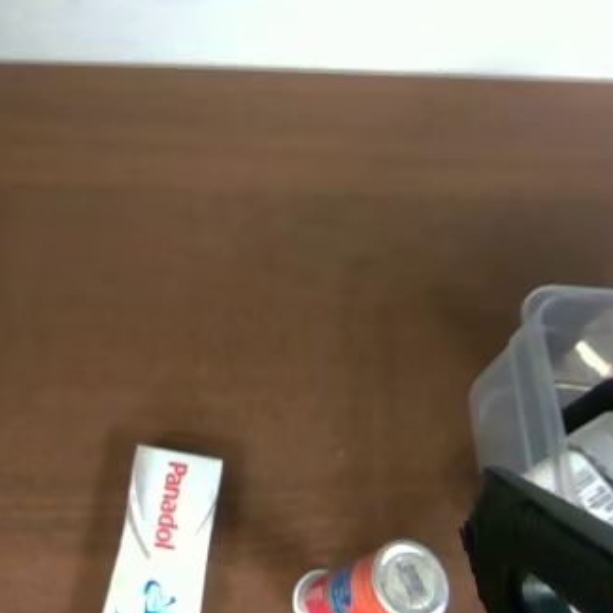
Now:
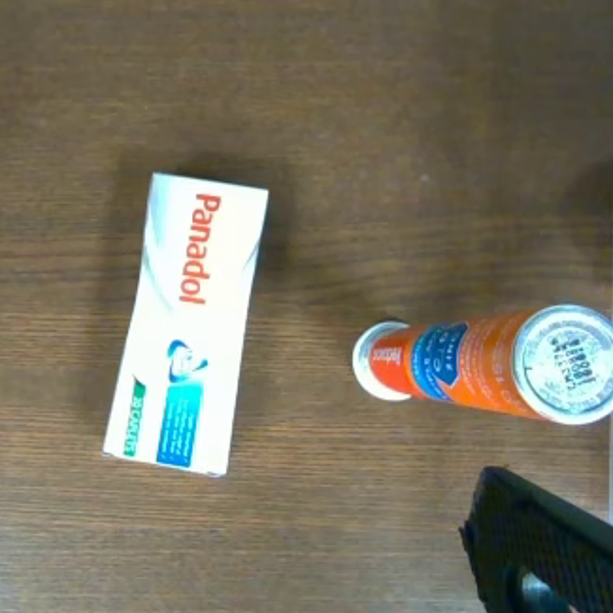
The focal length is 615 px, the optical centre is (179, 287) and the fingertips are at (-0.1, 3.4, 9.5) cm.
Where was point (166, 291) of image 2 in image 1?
[145, 539]
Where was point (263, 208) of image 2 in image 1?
[219, 474]
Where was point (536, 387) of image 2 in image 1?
[390, 598]
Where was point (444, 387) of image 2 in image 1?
[347, 610]
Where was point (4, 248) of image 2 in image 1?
[15, 500]
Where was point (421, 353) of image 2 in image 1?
[332, 586]
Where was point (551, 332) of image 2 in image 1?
[396, 560]
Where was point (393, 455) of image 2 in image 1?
out of view
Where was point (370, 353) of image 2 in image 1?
[305, 596]
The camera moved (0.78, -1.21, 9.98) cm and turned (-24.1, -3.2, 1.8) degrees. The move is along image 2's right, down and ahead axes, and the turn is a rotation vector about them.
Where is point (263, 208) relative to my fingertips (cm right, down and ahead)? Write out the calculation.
Same point in image 1: (219, 474)
Lens distortion: small
Corrected for the turn = (219, 474) rotated by (24.1, 3.2, -1.8) degrees = (254, 208)
Disparity in x = 254 - 263 = -9 px, too small to triangulate
Estimated depth ~ 26.1 cm
Right of the camera = (x - centre x) * depth / focal length = (263 - 179) * 26.1 / 615 = 3.6 cm
Down from the camera = (y - centre y) * depth / focal length = (208 - 287) * 26.1 / 615 = -3.4 cm
Offset = (right, down, depth) - fingertips = (3.6, -3.4, 26.1) - (-0.1, 3.4, 9.5) = (3.7, -6.8, 16.6) cm
Between the fingers? no
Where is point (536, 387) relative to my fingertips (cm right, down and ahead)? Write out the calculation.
Same point in image 1: (390, 598)
Lens distortion: small
Corrected for the turn = (390, 598) rotated by (24.1, 3.2, -1.8) degrees = (410, 313)
Disparity in x = 410 - 536 = -126 px
Pixels from centre = 410 - 179 = 231 px
Depth = (focal length * move right - pixels from centre * move ahead) / disparity = (615 * 0.78 - 231 * 9.98) / (-126) = (479.7 - 2305.38) / (-126) = -1825.68 / (-126) = 14.5 cm
Right of the camera = (x - centre x) * depth / focal length = (536 - 179) * 14.5 / 615 = 8.4 cm
Down from the camera = (y - centre y) * depth / focal length = (387 - 287) * 14.5 / 615 = 2.4 cm
Offset = (right, down, depth) - fingertips = (8.4, 2.4, 14.5) - (-0.1, 3.4, 9.5) = (8.5, -1.0, 5.0) cm
Between the fingers? no
